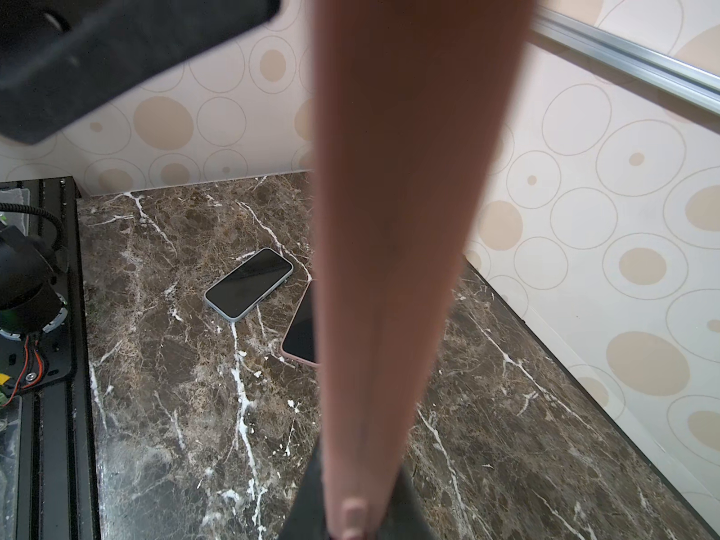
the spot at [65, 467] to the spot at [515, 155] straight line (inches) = 32.2
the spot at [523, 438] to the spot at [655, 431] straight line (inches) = 10.1
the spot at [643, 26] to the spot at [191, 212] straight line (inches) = 31.0
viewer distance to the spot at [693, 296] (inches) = 17.9
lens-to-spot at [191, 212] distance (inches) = 23.8
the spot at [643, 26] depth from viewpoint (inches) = 16.8
